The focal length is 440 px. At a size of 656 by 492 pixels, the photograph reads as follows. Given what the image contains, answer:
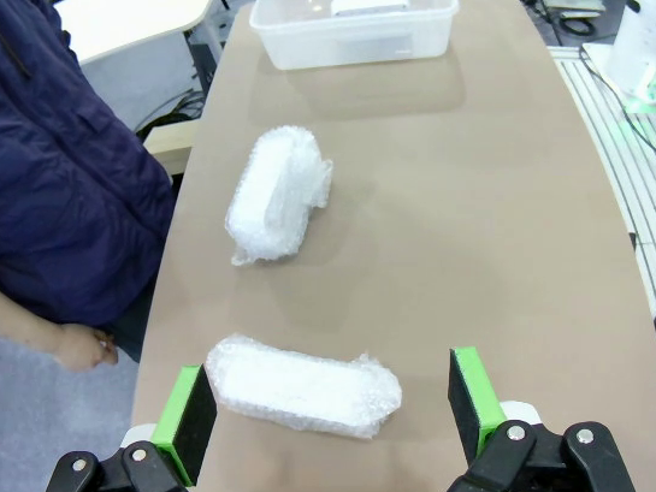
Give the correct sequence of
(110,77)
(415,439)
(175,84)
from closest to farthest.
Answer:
(415,439), (175,84), (110,77)

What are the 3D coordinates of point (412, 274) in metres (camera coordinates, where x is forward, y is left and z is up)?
(0.480, -0.094, -0.032)

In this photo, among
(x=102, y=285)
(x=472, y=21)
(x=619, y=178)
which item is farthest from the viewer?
(x=472, y=21)

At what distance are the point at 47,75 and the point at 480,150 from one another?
1.983 ft

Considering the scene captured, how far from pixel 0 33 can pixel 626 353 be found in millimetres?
830

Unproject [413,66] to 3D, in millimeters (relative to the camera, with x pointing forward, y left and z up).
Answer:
(662, -139, 291)

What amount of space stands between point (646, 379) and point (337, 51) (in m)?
0.63

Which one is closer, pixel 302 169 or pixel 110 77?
pixel 302 169

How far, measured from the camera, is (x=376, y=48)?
25.37 inches

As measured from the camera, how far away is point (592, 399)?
373 millimetres

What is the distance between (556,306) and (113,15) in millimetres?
1259

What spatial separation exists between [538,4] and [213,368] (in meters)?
2.68

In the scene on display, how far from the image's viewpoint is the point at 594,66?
0.79 metres

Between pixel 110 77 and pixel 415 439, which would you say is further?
pixel 110 77

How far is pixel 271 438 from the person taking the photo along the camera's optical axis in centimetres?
41.3

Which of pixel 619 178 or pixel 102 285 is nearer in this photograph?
pixel 102 285

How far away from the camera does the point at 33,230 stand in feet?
1.61

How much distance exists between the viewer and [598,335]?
0.41 meters

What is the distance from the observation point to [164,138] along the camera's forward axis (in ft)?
5.47

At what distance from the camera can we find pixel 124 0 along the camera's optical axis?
1.05 meters

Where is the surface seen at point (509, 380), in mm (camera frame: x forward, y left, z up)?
(402, -184, -136)

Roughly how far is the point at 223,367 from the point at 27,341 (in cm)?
39.1

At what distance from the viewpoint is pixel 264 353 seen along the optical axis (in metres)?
0.38
